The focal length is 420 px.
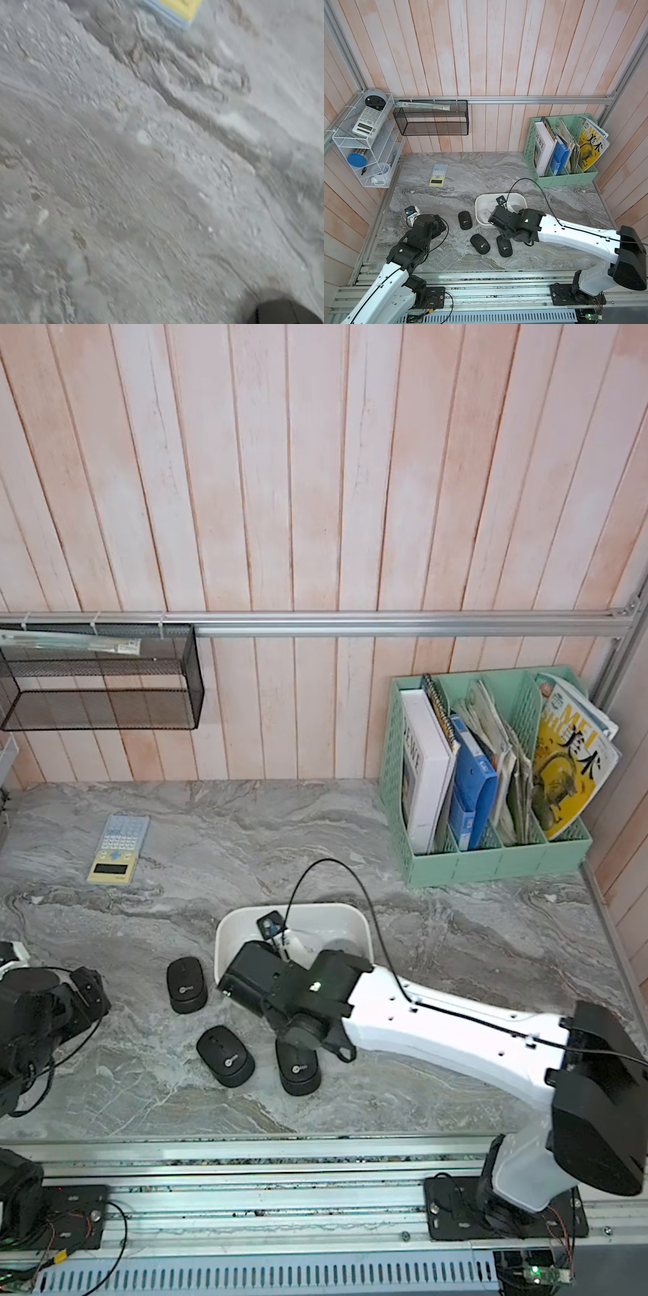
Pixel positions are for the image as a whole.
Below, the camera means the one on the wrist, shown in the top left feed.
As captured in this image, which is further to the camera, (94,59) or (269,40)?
(269,40)

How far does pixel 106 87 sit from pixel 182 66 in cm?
6.7

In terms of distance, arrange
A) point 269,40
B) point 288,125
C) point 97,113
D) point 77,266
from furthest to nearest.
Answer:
point 269,40 > point 288,125 > point 97,113 > point 77,266

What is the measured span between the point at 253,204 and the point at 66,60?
0.509 feet

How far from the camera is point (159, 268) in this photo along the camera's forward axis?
247mm

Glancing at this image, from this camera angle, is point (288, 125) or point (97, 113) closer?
point (97, 113)

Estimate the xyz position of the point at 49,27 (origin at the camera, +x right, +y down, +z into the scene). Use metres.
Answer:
(-0.077, -0.083, 0.281)

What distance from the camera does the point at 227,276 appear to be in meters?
0.27

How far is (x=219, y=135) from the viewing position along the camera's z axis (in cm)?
30.9

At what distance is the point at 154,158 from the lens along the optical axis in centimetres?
27.7

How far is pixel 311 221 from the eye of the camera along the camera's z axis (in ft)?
1.04

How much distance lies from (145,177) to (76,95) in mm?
66

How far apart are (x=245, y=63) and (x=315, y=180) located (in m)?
0.10

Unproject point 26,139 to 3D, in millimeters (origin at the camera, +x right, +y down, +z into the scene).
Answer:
(-81, -12, 241)

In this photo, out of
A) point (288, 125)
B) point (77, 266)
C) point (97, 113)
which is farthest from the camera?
point (288, 125)

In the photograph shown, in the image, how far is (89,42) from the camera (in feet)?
0.96

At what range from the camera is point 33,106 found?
0.826 feet

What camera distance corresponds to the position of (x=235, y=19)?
0.37m

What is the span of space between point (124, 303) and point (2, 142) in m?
0.11

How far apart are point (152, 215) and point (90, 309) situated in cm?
6.7

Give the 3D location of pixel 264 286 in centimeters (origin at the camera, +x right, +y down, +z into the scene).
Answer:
(6.3, 7.5, 27.6)

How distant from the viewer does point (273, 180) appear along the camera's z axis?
31.5 centimetres

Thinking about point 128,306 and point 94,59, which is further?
point 94,59
